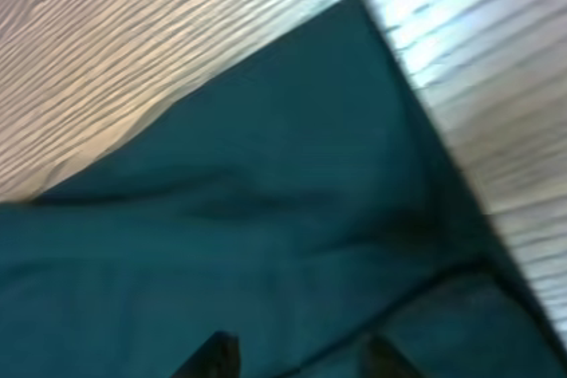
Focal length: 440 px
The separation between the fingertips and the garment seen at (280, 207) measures 5.6 inches.
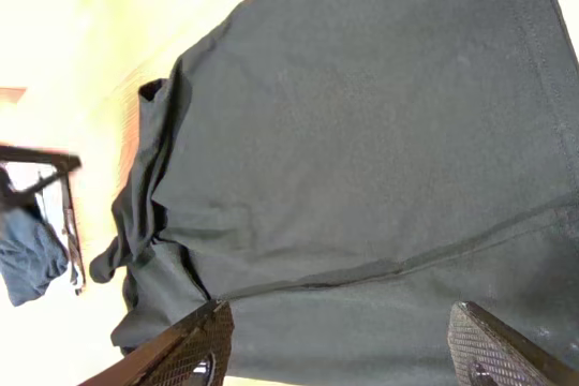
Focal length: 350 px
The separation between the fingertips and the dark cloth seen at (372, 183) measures 7.0 inches.
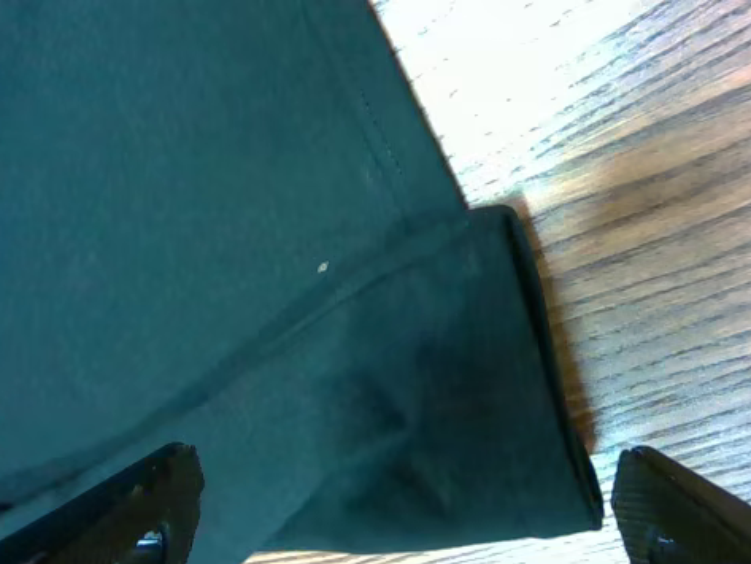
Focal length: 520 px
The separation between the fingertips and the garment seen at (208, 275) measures 4.5 inches.
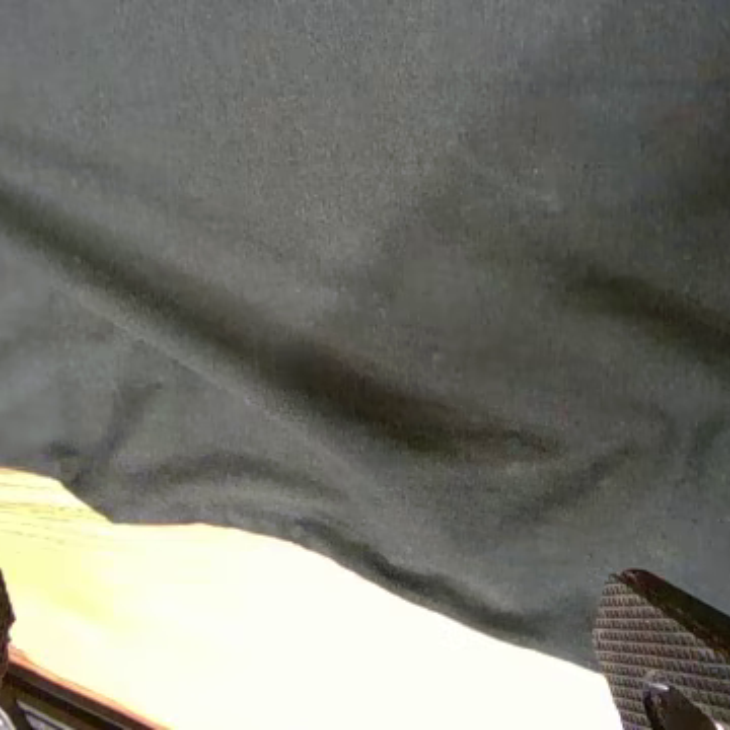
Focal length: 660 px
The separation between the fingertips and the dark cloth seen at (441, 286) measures 3.5 inches.
